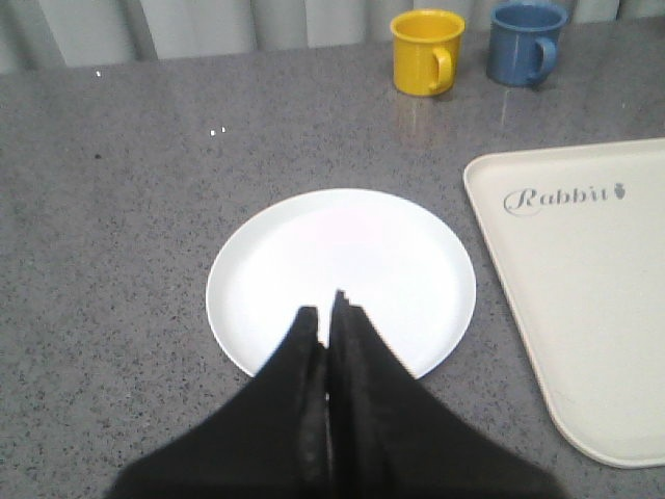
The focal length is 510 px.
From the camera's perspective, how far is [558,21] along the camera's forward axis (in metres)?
0.517

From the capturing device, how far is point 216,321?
1.111 ft

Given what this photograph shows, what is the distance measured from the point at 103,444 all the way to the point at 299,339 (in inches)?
10.12

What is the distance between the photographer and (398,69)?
1.792 ft

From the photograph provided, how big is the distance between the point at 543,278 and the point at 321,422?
1.032ft

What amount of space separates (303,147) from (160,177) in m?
0.139

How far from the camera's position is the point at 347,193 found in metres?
0.420

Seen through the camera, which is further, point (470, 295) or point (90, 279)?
point (90, 279)

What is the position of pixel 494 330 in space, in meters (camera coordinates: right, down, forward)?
(0.106, 0.068, 0.337)

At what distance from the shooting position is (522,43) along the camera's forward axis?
515mm

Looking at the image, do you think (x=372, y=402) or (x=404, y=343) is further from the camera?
(x=404, y=343)

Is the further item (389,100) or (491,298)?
(389,100)

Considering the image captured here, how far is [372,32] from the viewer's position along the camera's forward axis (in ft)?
2.189

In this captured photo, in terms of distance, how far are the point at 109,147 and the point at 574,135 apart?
45.7 centimetres

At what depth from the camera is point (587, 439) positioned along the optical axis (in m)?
0.279

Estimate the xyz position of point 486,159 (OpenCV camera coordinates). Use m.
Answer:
(0.133, -0.058, 0.444)

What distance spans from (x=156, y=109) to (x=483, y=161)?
0.363 meters

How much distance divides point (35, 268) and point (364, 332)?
0.391 meters

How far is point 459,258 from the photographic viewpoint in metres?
0.362

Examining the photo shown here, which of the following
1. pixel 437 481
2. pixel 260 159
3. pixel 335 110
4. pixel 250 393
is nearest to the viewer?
pixel 437 481

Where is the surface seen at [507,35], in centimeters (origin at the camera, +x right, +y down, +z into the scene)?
(17.7, -19.3, 52.1)

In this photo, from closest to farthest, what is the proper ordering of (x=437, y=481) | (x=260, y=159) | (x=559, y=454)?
1. (x=437, y=481)
2. (x=559, y=454)
3. (x=260, y=159)

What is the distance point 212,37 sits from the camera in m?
0.650
